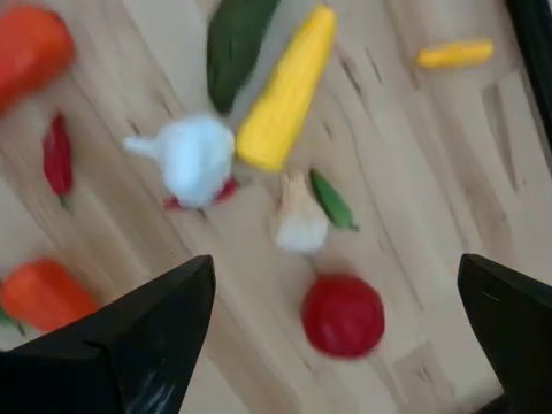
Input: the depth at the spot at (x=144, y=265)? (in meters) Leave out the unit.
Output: 0.294
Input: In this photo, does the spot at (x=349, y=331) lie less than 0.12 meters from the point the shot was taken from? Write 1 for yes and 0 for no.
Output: 0
